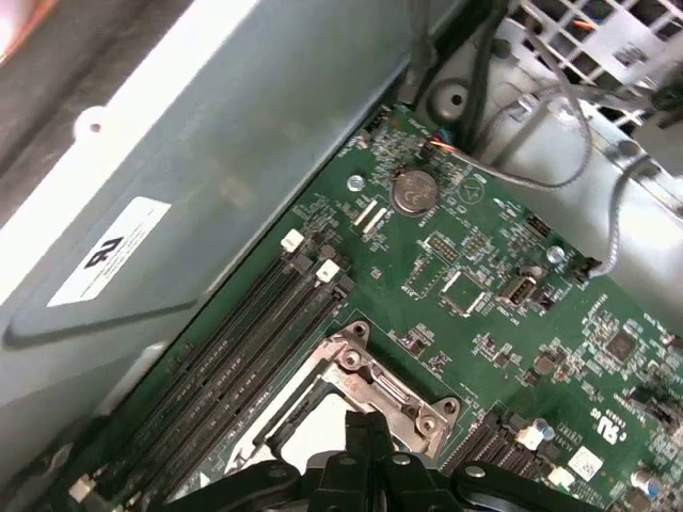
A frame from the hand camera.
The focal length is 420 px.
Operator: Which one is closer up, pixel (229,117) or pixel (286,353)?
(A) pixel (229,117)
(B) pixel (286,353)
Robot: (A)
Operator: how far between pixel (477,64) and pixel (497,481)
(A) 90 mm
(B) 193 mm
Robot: (B)
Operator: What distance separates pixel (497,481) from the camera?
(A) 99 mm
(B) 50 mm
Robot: (A)
